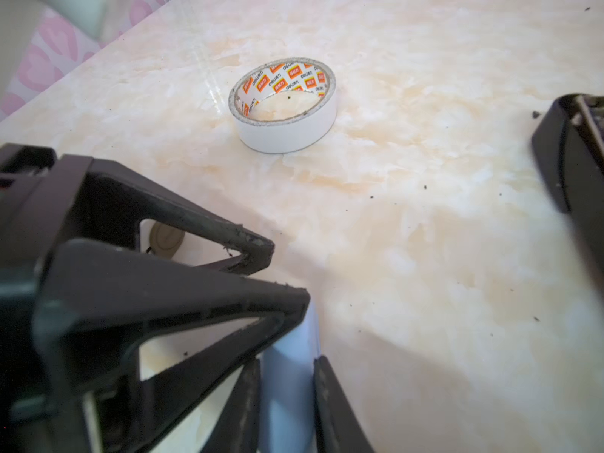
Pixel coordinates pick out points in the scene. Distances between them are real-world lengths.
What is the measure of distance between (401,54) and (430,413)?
0.273 meters

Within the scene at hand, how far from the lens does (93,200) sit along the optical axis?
84 mm

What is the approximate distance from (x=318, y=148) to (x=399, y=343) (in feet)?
0.452

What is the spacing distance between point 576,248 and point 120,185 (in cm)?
21.1

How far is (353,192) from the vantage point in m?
0.175

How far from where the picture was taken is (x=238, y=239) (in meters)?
0.114

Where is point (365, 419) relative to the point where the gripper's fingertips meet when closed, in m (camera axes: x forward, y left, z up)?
(0.017, -0.035, -0.027)

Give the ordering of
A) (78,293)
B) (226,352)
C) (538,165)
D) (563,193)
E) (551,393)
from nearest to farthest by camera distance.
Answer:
(78,293)
(226,352)
(551,393)
(563,193)
(538,165)

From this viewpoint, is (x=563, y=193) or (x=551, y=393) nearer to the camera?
(x=551, y=393)

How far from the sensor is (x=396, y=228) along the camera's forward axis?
0.157m

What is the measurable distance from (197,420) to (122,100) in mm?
330

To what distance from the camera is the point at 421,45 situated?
256 millimetres

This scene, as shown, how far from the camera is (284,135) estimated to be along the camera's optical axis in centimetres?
19.0

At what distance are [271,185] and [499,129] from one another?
0.164 meters

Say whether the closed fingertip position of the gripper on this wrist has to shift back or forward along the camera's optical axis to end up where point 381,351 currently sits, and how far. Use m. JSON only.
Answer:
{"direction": "forward", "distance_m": 0.030}

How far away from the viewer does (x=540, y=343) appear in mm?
119

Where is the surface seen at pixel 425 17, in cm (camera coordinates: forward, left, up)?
(28.3, -13.2, 21.0)

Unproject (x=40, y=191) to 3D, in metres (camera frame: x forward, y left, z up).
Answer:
(0.063, 0.070, 0.009)

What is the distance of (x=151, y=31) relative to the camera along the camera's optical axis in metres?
0.394

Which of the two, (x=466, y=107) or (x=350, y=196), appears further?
(x=466, y=107)

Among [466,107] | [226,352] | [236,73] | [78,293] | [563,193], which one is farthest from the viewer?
[236,73]

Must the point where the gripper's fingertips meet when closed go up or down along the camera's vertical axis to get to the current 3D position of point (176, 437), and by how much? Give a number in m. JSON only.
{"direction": "down", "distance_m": 0.042}

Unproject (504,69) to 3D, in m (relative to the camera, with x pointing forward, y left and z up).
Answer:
(0.220, -0.165, 0.121)

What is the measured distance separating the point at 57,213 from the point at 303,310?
80mm

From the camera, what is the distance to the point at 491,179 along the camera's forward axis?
0.546ft

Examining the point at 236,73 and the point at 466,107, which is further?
the point at 236,73

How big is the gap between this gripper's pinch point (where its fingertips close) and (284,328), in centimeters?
1.4
